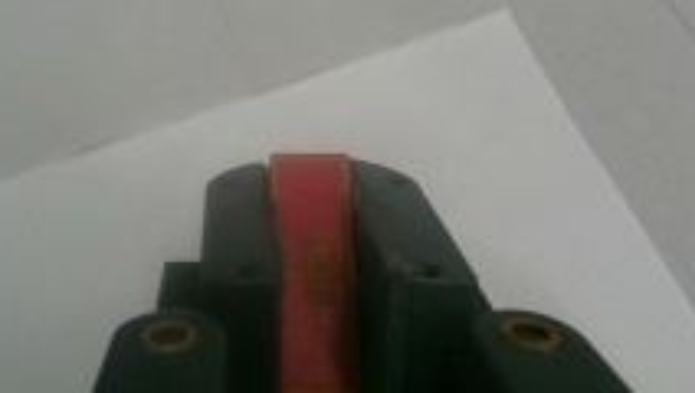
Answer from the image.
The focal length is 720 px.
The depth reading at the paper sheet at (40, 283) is thirteen centimetres.
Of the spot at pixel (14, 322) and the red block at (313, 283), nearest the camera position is the red block at (313, 283).
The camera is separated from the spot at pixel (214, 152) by fifteen centimetres.
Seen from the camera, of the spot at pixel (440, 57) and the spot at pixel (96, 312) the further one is the spot at pixel (440, 57).
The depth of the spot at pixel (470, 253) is fourteen centimetres.
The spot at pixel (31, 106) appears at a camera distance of fifteen centimetres.
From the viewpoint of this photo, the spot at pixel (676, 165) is fifteen centimetres away.
